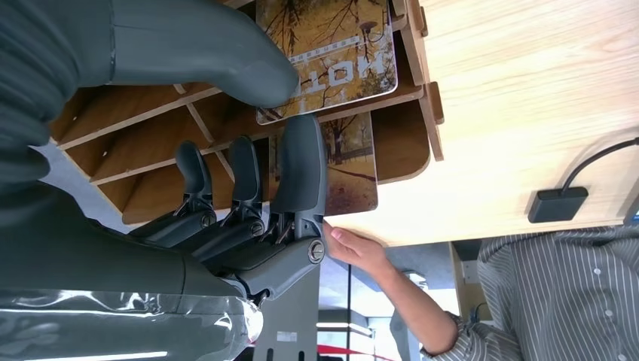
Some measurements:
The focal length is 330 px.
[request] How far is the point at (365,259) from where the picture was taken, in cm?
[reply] Around 51.3 cm.
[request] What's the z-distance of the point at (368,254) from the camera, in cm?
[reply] It's about 51.0 cm away.
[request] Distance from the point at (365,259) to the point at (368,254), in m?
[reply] About 0.011 m.
